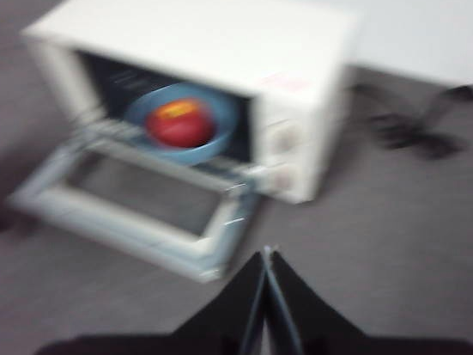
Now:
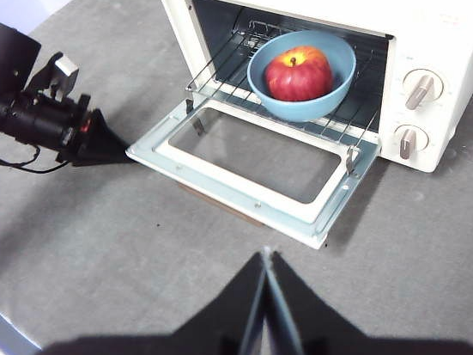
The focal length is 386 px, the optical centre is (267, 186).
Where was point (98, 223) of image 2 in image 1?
out of view
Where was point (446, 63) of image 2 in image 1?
[305, 115]
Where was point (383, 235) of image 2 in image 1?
hidden
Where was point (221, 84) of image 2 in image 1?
[105, 128]
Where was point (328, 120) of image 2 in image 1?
[212, 162]
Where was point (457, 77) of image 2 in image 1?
[315, 126]
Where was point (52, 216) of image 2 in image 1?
out of view
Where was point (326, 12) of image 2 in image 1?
[204, 70]
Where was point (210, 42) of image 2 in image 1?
[92, 89]
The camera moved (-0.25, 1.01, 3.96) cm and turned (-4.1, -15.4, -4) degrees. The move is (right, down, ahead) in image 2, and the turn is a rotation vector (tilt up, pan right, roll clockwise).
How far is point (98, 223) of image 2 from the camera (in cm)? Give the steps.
Match in image 1: out of view, so can't triangulate
Depth ≈ 52.9 cm
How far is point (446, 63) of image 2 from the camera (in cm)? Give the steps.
Match in image 1: (305, 115)
Lens distortion: small
With the camera's turn undone = (305, 115) rotated by (4.1, 15.4, 4) degrees = (423, 87)
Parallax in y = 87 − 63 = 24 px
Pixels from centre = 87 − 186 = -99 px
Depth = (focal length × move down − pixels from centre × move ahead) ÷ parallax = (386 × 1.01 − (-99) × 3.96) ÷ 24 = (389.86 − (-392.04)) ÷ 24 = 781.9 ÷ 24 = 32.6 cm
